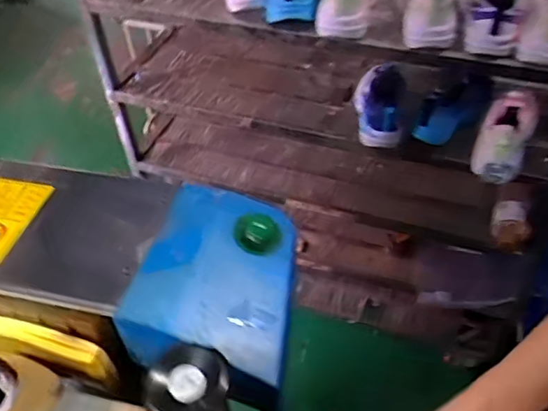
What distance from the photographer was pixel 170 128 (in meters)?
1.32

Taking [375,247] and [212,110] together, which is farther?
[375,247]

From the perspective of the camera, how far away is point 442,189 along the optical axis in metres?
1.22

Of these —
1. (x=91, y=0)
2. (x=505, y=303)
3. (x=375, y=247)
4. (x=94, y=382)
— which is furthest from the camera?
(x=375, y=247)

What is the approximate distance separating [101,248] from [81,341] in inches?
4.17

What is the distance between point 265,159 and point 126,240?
72.1cm

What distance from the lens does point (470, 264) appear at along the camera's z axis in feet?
4.29

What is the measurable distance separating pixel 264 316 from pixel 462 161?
0.60 m

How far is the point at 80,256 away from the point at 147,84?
664 mm

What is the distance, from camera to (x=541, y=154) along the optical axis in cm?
95.9

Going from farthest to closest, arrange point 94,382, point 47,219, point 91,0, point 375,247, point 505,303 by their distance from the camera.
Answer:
1. point 375,247
2. point 505,303
3. point 91,0
4. point 47,219
5. point 94,382

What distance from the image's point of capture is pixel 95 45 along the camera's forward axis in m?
1.13

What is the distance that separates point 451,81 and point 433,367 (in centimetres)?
82.8

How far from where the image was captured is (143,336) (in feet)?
1.81

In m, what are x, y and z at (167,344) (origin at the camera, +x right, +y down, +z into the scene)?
(-0.107, 0.140, 0.544)

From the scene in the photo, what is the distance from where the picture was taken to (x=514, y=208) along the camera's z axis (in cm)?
107.7

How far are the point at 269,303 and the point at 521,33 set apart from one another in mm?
586

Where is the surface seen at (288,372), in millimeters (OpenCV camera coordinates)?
(40, 463, 1486)

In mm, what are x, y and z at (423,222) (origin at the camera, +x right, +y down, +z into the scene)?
(339, 39, 1210)

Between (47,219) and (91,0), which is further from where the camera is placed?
(91,0)

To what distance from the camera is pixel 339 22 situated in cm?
84.9

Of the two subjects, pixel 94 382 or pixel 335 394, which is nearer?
pixel 94 382

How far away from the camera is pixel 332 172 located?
1.27m
